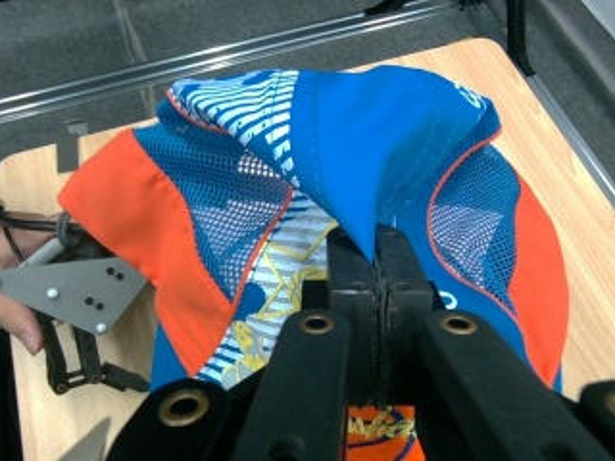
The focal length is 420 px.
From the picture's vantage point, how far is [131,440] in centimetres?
5.2

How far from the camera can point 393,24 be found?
1.374 metres

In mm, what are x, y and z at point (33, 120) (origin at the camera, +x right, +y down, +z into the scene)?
(-770, -312, 1208)

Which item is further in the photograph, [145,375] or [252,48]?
[252,48]

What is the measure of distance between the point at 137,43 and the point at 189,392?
1465 millimetres

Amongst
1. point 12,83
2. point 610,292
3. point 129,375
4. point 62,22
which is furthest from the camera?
point 62,22

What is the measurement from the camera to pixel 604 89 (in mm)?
1283

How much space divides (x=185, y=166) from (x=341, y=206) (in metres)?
0.072

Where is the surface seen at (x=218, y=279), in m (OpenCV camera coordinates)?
(-0.029, 0.016, 0.138)

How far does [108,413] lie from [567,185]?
19.67 inches

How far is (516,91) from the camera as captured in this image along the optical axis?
1.622ft

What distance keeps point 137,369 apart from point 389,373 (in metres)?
0.333

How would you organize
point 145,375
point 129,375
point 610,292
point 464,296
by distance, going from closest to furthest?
point 464,296 → point 129,375 → point 145,375 → point 610,292

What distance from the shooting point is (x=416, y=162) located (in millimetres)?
119

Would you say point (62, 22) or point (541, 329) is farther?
point (62, 22)

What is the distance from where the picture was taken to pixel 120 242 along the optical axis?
0.558 ft

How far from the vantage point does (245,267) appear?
134 mm

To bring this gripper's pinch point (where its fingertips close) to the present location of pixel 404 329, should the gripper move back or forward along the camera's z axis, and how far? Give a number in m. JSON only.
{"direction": "back", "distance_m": 0.033}

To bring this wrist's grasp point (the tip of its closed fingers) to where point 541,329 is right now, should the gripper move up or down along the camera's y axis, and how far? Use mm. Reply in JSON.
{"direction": "down", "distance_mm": 25}

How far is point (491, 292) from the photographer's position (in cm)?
12.6

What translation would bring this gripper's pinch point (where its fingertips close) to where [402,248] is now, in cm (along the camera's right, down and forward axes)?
(0.7, -0.2, -1.7)

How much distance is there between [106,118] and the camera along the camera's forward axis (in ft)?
4.010

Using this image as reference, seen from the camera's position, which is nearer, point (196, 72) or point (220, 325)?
point (220, 325)

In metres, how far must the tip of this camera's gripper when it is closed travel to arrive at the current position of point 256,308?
0.039

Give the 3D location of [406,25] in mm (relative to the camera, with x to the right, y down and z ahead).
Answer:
(333, -687, 1381)

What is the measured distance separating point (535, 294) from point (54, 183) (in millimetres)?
447

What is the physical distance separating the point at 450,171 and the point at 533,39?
1.553 metres
